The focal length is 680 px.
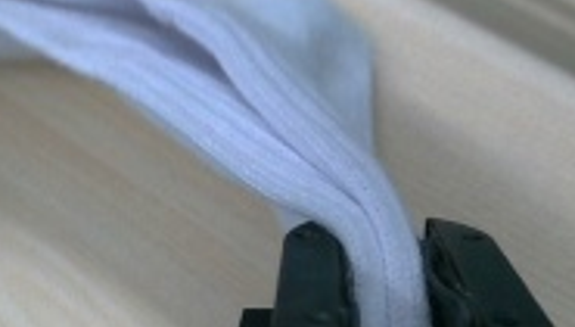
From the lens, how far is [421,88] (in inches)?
7.38

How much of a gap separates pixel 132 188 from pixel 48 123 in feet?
0.116

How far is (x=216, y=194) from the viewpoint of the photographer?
19.1 centimetres

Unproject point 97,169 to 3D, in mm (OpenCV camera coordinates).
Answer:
(-55, 2, 202)

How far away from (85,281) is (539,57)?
140 millimetres

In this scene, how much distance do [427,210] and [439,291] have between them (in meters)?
0.092

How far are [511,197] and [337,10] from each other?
0.072 meters

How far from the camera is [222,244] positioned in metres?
0.187

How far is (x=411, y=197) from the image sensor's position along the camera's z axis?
0.179 m

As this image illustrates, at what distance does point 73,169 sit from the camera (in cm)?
20.3

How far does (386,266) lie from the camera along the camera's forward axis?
9.2cm

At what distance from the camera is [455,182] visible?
178 millimetres

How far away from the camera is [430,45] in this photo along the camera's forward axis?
190 millimetres

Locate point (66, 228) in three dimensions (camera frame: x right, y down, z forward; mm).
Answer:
(-64, 19, 198)

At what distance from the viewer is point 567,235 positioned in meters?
0.168

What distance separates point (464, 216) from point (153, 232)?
86 mm

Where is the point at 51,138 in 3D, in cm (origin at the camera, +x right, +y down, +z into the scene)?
(-7.0, -0.7, 20.8)
